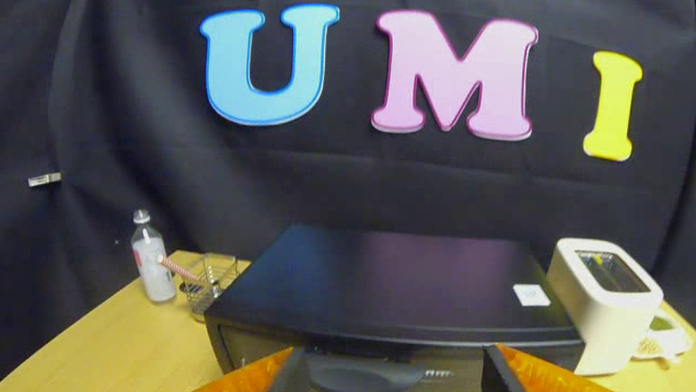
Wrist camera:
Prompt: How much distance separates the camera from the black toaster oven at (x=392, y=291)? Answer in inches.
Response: 12.3 inches

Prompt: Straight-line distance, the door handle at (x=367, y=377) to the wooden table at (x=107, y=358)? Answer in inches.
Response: 17.9 inches

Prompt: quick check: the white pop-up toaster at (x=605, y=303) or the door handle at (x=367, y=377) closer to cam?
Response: the door handle

